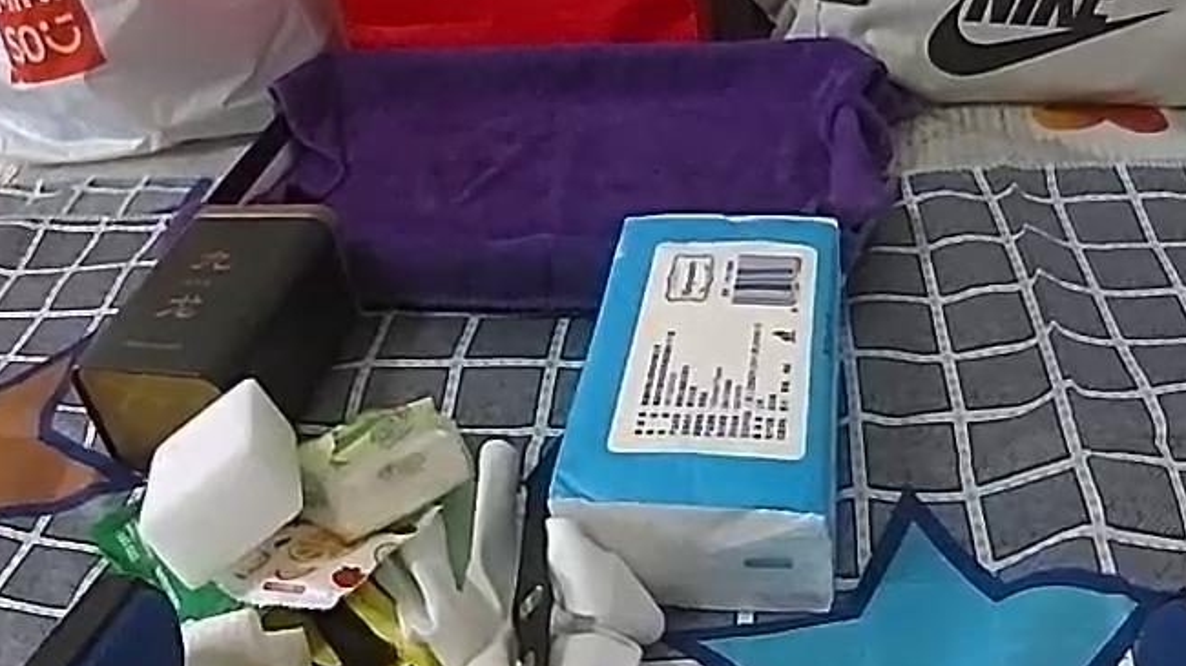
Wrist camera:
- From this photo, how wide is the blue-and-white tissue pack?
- About 9.0 cm.
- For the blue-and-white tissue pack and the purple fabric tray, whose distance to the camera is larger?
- The purple fabric tray.
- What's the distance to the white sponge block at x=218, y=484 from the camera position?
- About 33.8 cm.
